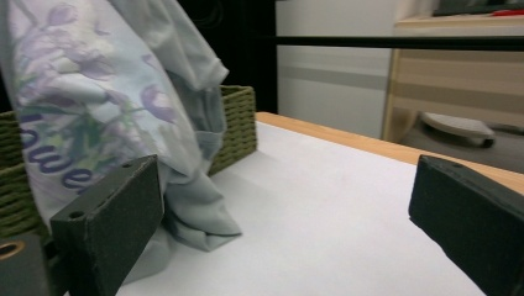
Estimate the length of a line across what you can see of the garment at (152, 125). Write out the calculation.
Physical size ≈ 22.3 cm
Edges: (20, 125), (225, 125)
Apparent size = 225 - 20 = 205 px
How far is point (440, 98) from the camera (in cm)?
132.1
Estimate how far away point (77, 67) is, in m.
0.21
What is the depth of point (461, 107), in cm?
128.3
